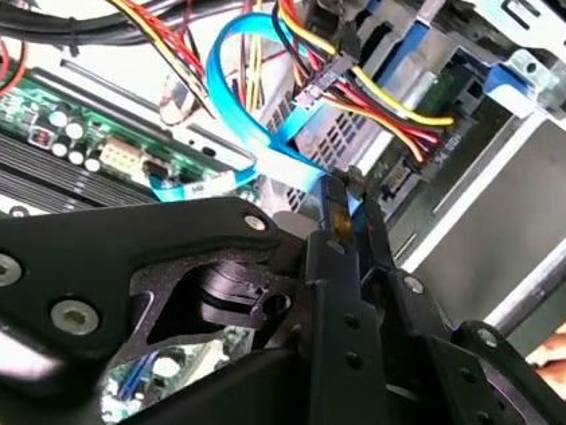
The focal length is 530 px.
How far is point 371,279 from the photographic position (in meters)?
0.129

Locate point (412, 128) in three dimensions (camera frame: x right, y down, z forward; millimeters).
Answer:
(41, -26, 169)

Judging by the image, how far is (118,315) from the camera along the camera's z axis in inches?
2.92

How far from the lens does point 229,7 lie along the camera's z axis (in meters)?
0.228

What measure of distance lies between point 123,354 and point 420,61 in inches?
5.61

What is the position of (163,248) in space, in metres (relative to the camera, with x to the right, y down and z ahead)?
(-0.020, 0.006, 0.092)

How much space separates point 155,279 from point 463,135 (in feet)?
0.376

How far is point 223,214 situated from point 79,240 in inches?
1.28

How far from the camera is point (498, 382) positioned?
10.6cm

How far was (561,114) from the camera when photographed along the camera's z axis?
0.177 metres

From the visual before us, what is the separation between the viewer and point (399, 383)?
0.324 ft

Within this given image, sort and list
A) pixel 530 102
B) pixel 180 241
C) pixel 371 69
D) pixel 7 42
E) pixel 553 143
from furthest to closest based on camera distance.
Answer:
pixel 7 42 > pixel 553 143 > pixel 371 69 > pixel 530 102 > pixel 180 241

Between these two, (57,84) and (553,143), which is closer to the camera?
(553,143)

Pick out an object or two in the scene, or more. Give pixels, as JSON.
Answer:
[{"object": "blue ribbon cable", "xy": [225, 98]}]

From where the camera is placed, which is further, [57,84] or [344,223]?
[57,84]

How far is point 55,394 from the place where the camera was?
0.069m

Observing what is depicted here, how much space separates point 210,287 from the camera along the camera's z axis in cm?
10.7

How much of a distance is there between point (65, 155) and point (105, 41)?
0.082m
